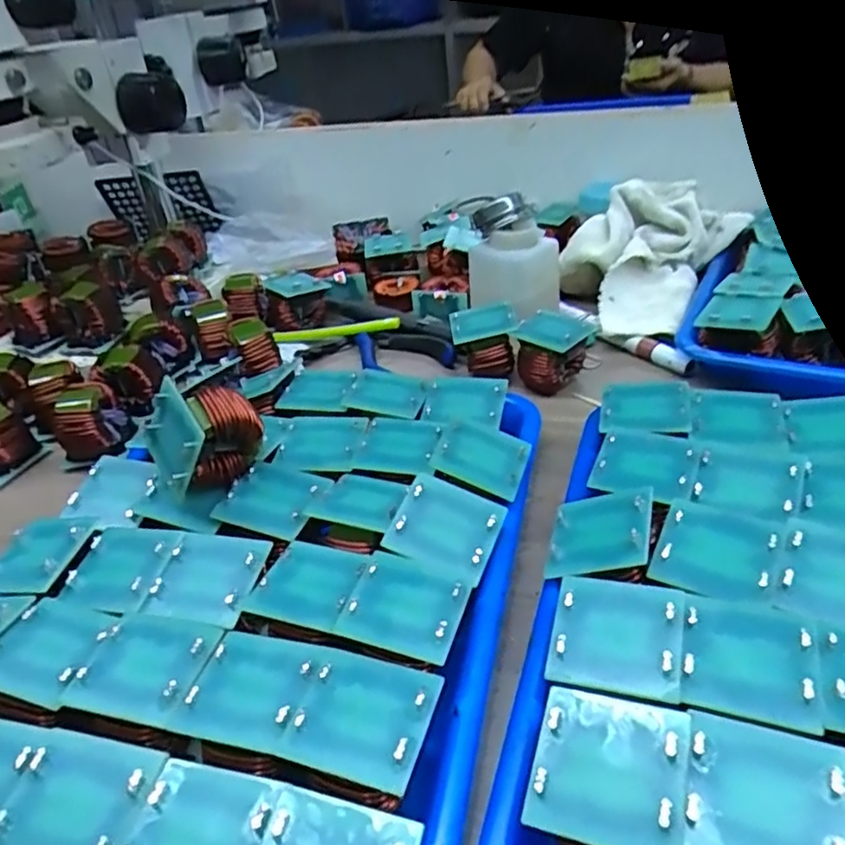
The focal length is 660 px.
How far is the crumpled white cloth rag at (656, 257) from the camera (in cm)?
54.8
